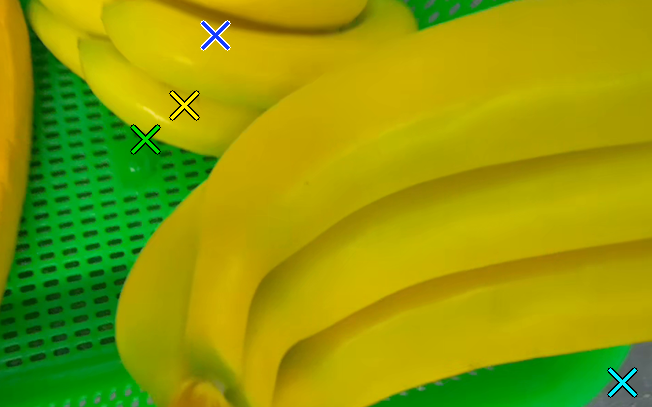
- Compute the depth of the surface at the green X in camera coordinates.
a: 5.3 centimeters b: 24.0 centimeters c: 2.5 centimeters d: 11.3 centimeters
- b
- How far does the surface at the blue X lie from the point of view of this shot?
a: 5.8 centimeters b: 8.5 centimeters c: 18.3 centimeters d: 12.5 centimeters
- c
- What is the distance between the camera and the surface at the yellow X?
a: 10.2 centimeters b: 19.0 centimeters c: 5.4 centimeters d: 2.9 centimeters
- b
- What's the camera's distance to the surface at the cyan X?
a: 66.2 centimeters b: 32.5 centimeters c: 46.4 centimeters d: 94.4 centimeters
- b
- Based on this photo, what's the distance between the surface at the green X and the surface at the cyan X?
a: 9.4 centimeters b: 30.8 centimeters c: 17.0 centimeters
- b
